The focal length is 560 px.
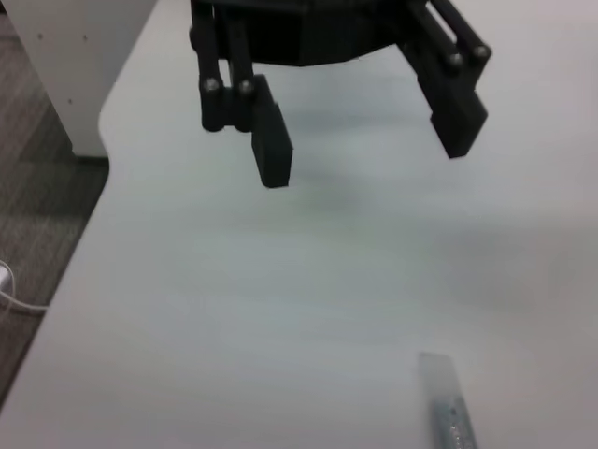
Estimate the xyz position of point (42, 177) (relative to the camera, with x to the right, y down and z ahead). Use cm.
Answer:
(-61.7, -11.4, 134.1)

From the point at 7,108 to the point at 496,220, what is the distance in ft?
5.11

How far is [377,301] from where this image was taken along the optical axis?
252 mm

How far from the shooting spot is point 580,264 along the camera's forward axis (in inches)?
10.37

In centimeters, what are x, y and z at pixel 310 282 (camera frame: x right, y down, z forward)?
(0.3, 2.6, 25.9)

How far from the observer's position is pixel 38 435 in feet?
0.72

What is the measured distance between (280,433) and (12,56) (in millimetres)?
1801

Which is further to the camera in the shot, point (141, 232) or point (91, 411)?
point (141, 232)

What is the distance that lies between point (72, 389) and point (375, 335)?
0.12m

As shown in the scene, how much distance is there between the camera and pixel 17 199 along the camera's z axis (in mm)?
1299

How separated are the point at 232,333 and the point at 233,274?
1.23 inches

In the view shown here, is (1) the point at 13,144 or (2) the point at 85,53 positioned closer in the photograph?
(2) the point at 85,53

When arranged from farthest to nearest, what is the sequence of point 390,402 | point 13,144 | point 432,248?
1. point 13,144
2. point 432,248
3. point 390,402

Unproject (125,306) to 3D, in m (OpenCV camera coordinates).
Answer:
(-0.080, 0.036, 0.255)

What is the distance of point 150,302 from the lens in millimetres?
256

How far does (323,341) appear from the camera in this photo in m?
0.24

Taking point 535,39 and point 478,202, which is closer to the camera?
point 478,202

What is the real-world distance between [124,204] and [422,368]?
6.72 inches

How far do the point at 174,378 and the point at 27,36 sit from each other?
3.419ft

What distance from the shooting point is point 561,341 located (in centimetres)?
23.7

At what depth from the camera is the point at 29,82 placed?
1593 millimetres

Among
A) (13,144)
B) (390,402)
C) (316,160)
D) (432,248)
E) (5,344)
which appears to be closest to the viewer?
(390,402)

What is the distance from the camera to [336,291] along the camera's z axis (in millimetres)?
256
